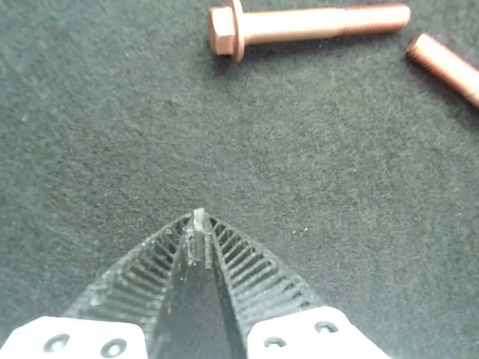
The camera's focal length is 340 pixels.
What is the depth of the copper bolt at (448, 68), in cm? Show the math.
Physical size ≈ 1.1 cm
Opposite edges: (441, 79), (458, 56)
Apparent size = sqrt((458 - 441)^2 + (79 - 56)^2) = 29 px
Distance from the camera = focal length * physical size / apparent size = 340 * 1.1 / 29 = 12.9 cm
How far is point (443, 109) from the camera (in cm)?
13.7
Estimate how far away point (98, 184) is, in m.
0.13
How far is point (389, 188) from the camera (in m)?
0.14
